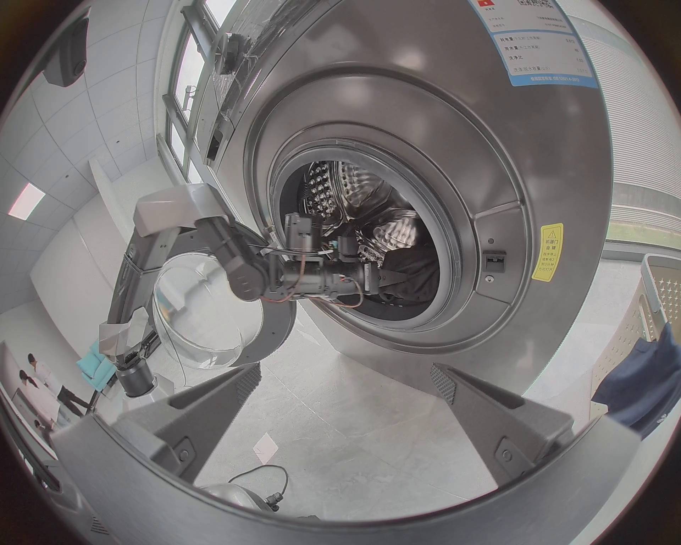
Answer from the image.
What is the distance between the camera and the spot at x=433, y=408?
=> About 15.6 inches.
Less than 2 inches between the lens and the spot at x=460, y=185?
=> No.
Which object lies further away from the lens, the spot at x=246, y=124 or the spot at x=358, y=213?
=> The spot at x=358, y=213.
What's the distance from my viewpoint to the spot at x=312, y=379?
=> About 25.2 inches.
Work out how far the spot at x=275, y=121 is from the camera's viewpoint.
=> About 7.0 inches.
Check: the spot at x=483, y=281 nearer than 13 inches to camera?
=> Yes.
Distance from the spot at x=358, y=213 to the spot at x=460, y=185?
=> About 18.8 inches.
